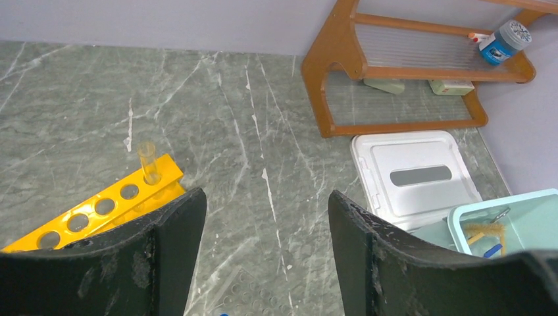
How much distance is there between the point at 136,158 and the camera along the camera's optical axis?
465mm

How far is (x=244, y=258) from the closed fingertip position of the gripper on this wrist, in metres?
0.337

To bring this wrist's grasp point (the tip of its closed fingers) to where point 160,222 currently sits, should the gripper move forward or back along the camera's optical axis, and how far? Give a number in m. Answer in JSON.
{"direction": "back", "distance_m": 0.055}

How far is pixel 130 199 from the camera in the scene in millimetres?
355

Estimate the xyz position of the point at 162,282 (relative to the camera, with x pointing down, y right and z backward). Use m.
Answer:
(0.040, -0.038, -0.093)

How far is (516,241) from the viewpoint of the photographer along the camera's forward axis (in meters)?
0.579

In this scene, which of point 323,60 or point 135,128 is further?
point 323,60

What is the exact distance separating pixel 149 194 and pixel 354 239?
1.074ft

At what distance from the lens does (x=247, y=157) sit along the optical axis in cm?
52.3

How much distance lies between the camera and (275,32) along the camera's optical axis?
1.928 feet

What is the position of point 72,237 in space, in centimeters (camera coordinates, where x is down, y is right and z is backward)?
(8.9, -23.5, -32.1)

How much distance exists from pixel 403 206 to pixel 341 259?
0.495 meters

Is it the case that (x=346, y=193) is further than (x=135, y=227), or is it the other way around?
(x=346, y=193)

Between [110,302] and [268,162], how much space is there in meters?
0.468

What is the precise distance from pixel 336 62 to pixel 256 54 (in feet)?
0.638

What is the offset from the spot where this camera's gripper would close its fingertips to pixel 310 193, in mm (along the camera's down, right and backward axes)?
(46, 66, -381)

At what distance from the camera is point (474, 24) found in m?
0.632

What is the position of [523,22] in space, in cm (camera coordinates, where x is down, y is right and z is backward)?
(-31.5, 56.4, -64.8)

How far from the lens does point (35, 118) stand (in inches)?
17.52

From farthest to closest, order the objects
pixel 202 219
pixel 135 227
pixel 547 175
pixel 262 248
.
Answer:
pixel 547 175, pixel 262 248, pixel 202 219, pixel 135 227

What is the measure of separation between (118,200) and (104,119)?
7.77 inches

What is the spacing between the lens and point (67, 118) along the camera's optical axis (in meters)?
0.459

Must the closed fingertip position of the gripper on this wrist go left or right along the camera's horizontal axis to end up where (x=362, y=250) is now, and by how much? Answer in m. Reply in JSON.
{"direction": "right", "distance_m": 0.033}

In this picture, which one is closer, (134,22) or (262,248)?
(262,248)

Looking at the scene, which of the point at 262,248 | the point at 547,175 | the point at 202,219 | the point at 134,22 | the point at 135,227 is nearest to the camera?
the point at 135,227

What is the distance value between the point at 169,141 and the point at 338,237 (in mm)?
431

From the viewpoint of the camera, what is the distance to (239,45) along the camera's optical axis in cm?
60.1
